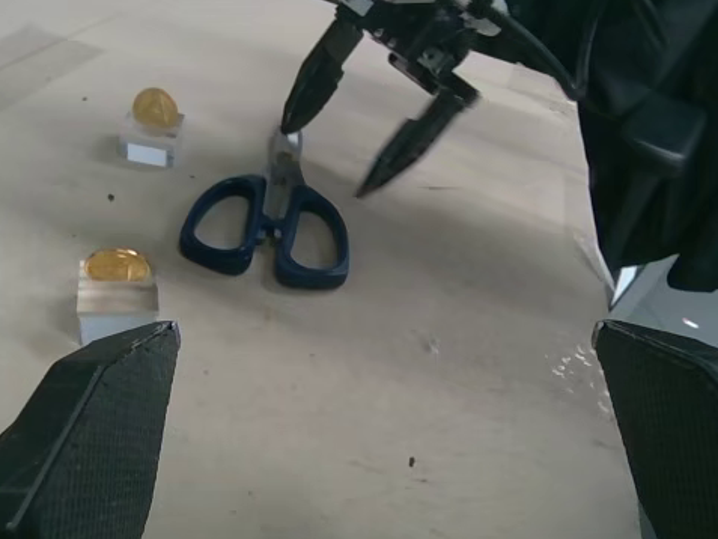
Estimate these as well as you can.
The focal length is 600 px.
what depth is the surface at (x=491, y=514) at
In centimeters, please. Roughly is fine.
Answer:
From the viewpoint of this photo, the surface at (x=491, y=514) is 21 centimeters away.
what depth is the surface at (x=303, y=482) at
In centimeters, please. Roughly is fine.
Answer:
From the viewpoint of this photo, the surface at (x=303, y=482) is 19 centimeters away.
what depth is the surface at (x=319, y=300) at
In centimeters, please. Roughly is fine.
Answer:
From the viewpoint of this photo, the surface at (x=319, y=300) is 27 centimeters away.
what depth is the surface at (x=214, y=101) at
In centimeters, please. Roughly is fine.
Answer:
From the viewpoint of this photo, the surface at (x=214, y=101) is 39 centimeters away.
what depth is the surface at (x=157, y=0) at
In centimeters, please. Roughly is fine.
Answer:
From the viewpoint of this photo, the surface at (x=157, y=0) is 50 centimeters away.
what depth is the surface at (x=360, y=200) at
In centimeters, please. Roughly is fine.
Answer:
From the viewpoint of this photo, the surface at (x=360, y=200) is 34 centimeters away.
